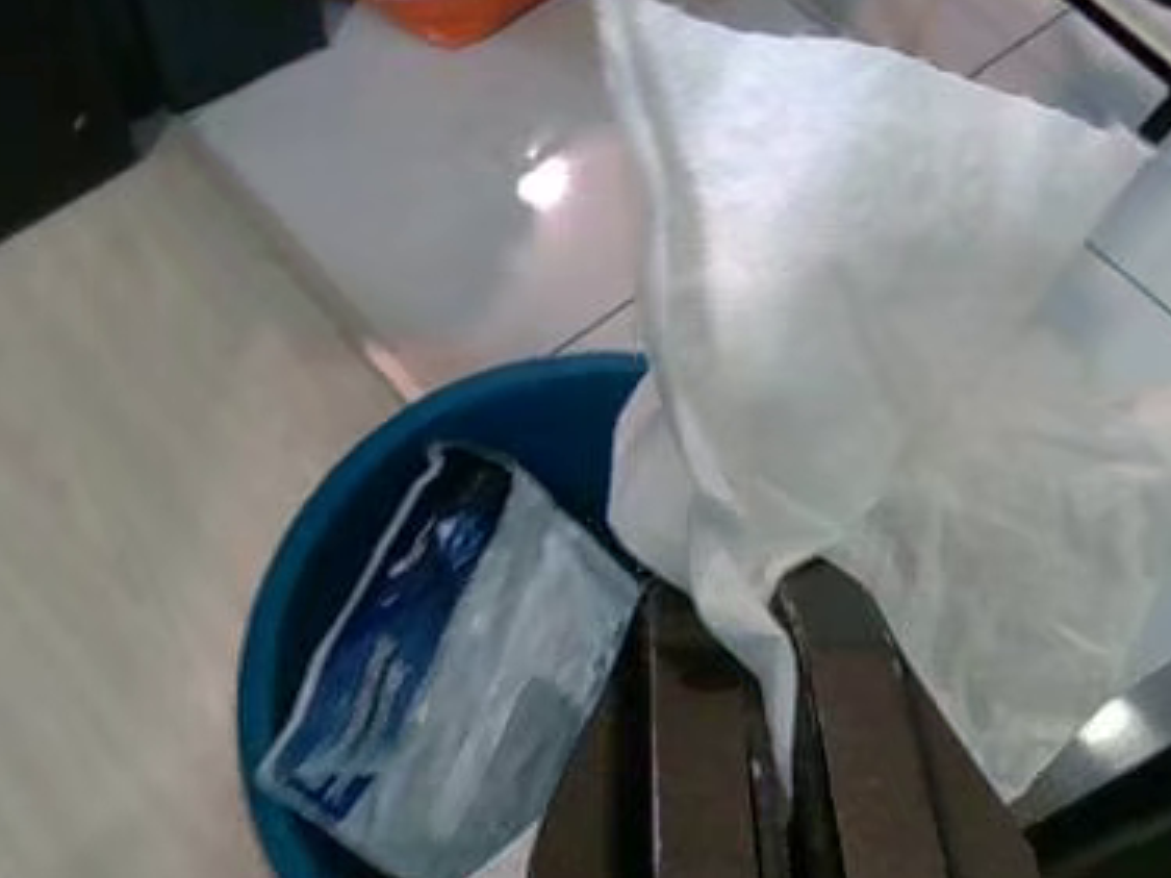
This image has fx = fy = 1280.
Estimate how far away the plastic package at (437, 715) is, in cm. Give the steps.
True size ≈ 17.7 cm
Edge pixels: (356, 853), (558, 511)
Size in the image = sqrt((558 - 356)^2 + (853 - 511)^2) = 397 px
Depth = focal length * true size / size in the image = 1280 * 17.7 / 397 = 57.1 cm
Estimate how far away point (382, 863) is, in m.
0.52
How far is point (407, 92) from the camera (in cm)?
104.6
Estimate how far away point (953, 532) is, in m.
0.12
